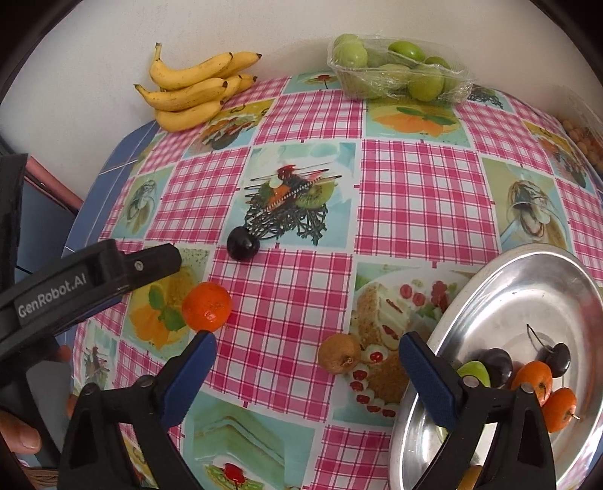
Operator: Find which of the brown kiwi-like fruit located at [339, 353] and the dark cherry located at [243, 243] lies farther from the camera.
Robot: The dark cherry is deeper.
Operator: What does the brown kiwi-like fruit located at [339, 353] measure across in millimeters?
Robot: About 26 millimeters, judging by the image.
